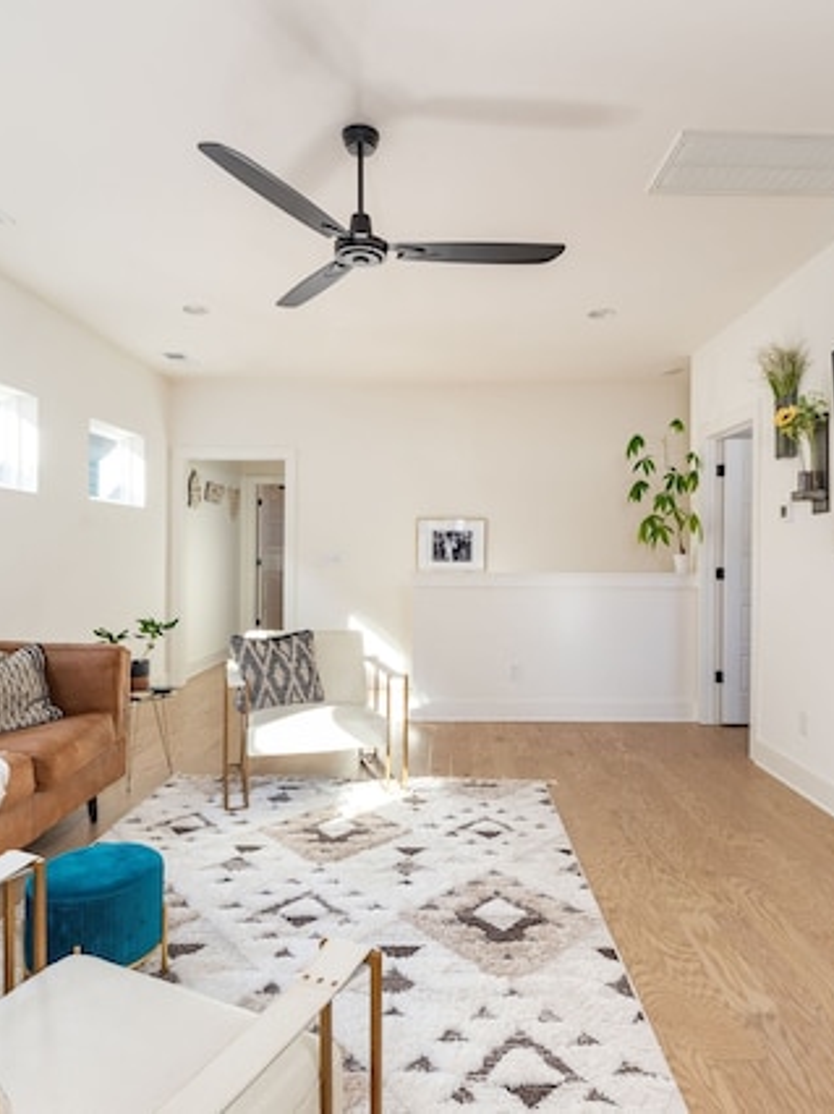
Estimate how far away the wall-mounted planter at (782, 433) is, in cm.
402.3
